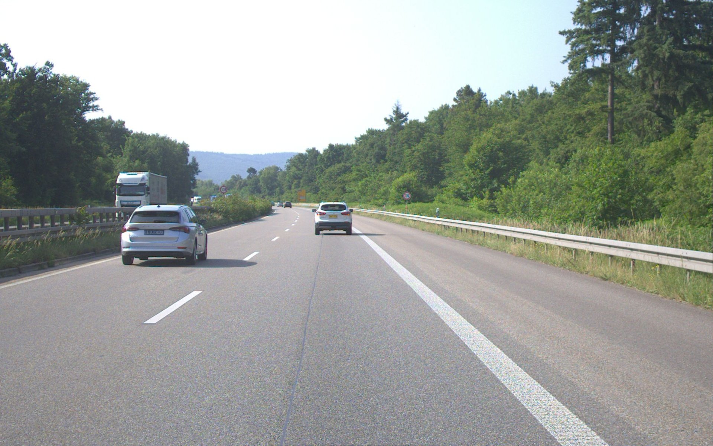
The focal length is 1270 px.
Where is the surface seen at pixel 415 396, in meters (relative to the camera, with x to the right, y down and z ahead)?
(0.49, 1.42, 10.22)

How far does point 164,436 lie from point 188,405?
4.33 feet

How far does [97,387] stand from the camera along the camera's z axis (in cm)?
1060

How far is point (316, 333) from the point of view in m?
15.2

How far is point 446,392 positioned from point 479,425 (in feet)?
5.35

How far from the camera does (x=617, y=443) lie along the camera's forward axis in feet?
27.3

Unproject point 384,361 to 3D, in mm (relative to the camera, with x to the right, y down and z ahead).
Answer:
(297, 1397, 12506)

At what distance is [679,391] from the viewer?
10.7m

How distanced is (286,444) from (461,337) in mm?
6924

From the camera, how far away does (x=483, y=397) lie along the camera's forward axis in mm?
10192

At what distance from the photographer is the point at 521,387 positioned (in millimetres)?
10757

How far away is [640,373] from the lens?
38.5ft

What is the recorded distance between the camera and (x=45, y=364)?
40.0ft

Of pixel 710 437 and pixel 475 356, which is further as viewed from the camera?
pixel 475 356

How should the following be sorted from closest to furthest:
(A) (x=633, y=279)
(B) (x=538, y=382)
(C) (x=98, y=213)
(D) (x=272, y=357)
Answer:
(B) (x=538, y=382)
(D) (x=272, y=357)
(A) (x=633, y=279)
(C) (x=98, y=213)

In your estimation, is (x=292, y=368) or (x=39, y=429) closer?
(x=39, y=429)

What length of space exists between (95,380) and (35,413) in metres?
1.74

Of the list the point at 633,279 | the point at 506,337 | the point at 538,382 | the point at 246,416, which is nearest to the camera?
the point at 246,416

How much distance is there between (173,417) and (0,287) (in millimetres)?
15197

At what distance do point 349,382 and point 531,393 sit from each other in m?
1.60

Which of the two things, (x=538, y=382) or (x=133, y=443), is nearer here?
(x=133, y=443)

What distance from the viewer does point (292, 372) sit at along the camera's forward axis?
11.7 m

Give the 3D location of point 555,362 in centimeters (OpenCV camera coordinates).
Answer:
(199, 141, 1254)
